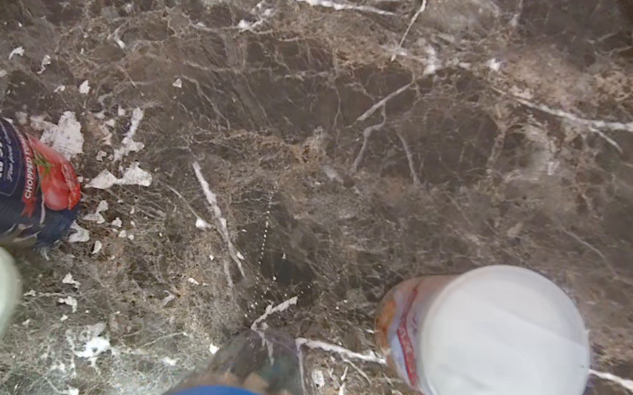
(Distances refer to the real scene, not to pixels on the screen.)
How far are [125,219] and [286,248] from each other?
0.387 feet

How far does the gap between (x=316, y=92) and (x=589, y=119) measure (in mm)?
185

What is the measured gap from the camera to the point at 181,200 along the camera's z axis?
30.9 cm

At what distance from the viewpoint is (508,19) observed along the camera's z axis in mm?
348

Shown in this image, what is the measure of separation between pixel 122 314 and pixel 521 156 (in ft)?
0.969

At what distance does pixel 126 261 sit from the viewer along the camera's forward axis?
0.298m

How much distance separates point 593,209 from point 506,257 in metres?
0.065

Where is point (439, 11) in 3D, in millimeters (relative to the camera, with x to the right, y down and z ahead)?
(83, -120, 347)

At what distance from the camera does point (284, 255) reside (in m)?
0.307

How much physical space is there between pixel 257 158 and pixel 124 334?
0.493 ft

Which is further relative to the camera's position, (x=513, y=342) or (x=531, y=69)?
(x=531, y=69)

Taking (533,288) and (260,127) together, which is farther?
(260,127)

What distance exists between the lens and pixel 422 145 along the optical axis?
1.076 feet

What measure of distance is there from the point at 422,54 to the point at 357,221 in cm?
12.0

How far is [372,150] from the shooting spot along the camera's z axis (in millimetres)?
325

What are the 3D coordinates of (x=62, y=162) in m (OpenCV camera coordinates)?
(-0.178, -0.023, 0.292)

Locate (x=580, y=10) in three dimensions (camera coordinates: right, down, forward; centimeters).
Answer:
(17.8, -11.7, 35.2)

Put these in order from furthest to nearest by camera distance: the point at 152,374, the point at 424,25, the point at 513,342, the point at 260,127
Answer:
1. the point at 424,25
2. the point at 260,127
3. the point at 152,374
4. the point at 513,342

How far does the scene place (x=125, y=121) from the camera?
0.318m

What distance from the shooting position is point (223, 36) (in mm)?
335

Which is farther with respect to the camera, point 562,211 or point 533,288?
point 562,211

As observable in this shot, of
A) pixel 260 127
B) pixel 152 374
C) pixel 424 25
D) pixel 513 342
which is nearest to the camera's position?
pixel 513 342

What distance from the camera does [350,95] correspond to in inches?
13.06
